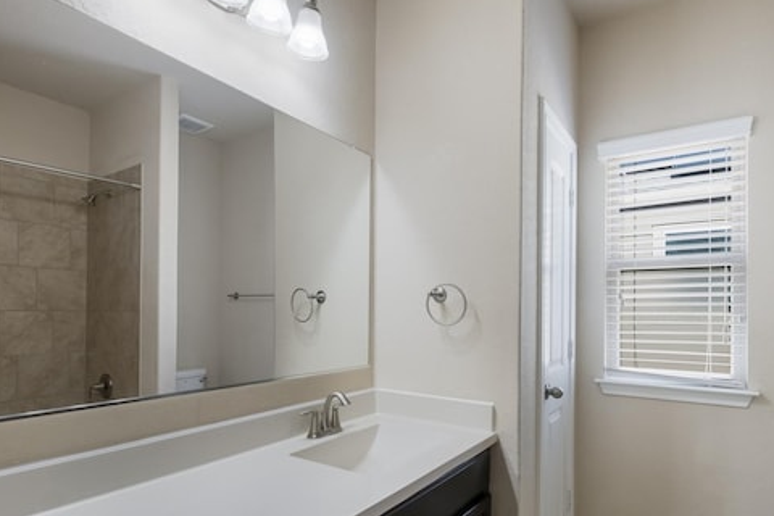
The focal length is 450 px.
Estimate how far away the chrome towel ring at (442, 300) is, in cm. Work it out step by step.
Edge pixels: (424, 305), (468, 305)
Physical span: about 17.5 cm
Apparent span = 468 - 424 = 44 px
Depth = focal length * physical span / apparent span = 450 * 17.5 / 44 = 179.0 cm
